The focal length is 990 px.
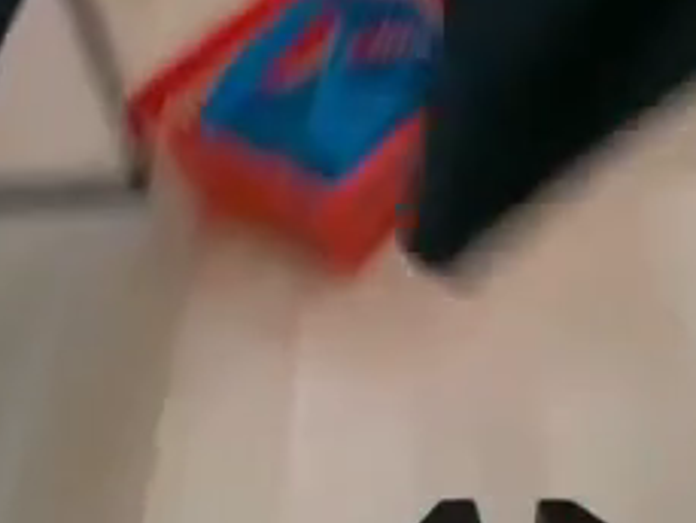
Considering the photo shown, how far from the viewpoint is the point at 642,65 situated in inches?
5.07

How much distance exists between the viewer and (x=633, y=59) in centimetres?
12.8

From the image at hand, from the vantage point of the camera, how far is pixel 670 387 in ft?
1.013

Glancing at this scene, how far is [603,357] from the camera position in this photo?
319mm

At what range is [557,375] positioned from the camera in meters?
0.316

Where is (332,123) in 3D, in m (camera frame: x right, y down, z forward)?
(-0.005, -0.049, 0.361)

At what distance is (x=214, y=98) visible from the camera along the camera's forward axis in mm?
375

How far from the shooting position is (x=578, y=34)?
12.7 cm

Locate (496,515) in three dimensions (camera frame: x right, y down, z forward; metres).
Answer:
(0.045, 0.076, 0.286)

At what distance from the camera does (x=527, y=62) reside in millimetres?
128

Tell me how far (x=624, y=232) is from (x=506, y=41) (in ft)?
0.798

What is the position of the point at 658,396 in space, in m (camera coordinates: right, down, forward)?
(0.099, 0.043, 0.307)

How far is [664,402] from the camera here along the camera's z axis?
305mm
